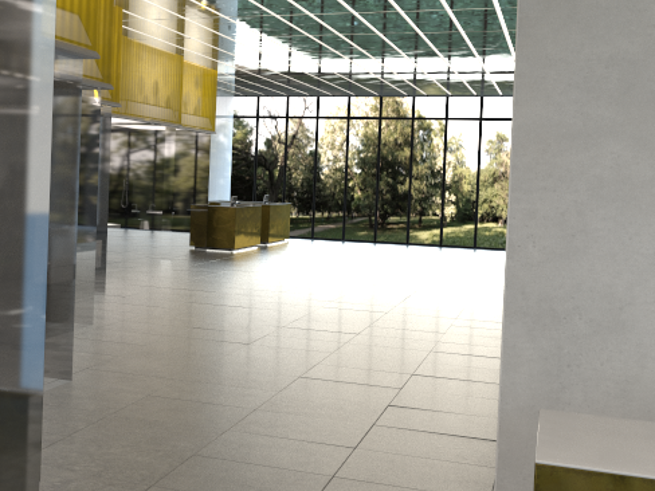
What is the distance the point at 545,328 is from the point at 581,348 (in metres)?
0.27

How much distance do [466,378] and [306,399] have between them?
123 inches

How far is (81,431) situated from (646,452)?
5.67m

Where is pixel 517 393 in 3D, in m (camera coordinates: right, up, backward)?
(1.30, -1.09, -9.50)

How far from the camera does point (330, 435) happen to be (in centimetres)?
1199

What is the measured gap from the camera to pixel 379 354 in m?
17.8

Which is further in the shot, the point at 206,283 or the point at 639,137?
the point at 206,283

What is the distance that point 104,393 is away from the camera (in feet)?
42.5

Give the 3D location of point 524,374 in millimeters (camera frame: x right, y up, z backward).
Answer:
(1344, -950, -9483)

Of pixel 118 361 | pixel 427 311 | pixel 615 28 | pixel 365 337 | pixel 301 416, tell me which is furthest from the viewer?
pixel 427 311

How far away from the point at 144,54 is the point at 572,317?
2206 cm

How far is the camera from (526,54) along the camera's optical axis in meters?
9.36

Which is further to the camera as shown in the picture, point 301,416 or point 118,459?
point 301,416

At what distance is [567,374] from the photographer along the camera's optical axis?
31.0ft

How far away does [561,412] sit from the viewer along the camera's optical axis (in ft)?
25.8

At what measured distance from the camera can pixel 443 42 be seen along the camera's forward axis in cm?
2991

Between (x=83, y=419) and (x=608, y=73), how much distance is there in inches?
224

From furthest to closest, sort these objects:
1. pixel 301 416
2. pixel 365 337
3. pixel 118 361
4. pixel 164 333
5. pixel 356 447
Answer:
pixel 365 337 → pixel 164 333 → pixel 118 361 → pixel 301 416 → pixel 356 447

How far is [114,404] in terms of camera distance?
40.8 feet

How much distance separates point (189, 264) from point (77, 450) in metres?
22.3

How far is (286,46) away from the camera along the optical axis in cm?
3071

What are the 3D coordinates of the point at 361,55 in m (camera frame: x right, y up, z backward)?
(0.84, 5.17, -33.09)

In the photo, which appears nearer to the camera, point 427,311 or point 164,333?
point 164,333
